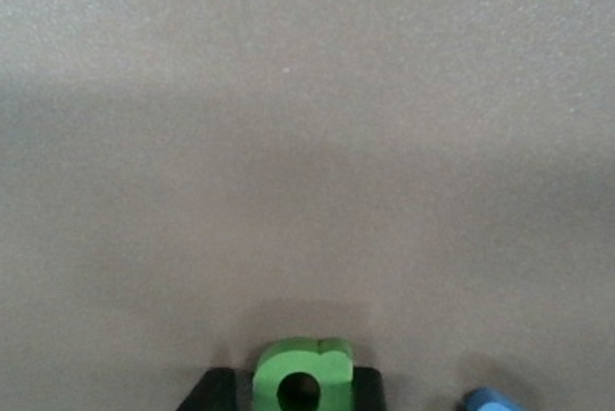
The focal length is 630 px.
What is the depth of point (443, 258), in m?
0.151
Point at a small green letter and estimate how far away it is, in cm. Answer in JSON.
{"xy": [306, 374], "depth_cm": 15.5}
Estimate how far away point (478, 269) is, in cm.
15.1
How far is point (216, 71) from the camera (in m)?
0.141
